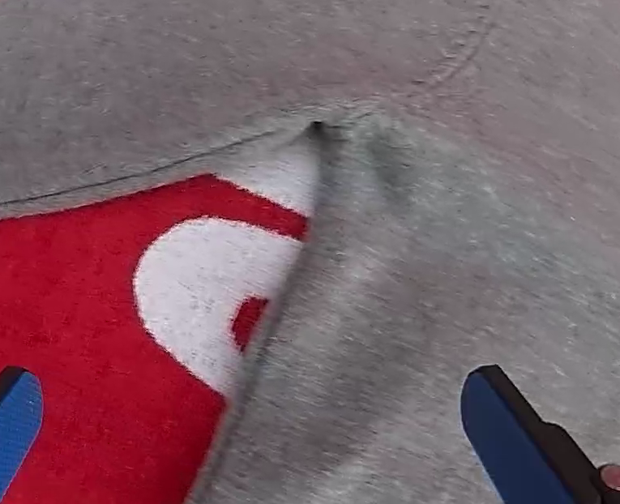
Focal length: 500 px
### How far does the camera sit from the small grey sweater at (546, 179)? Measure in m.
Estimated at 0.162 meters.

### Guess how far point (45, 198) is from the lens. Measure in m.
Close to 0.174 meters.

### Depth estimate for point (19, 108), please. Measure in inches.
The depth is 7.2 inches.

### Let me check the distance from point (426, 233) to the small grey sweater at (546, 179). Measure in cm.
About 5.0 centimeters apart.

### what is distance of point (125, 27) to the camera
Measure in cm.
18.8 centimeters from the camera.

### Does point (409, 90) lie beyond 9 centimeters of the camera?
yes

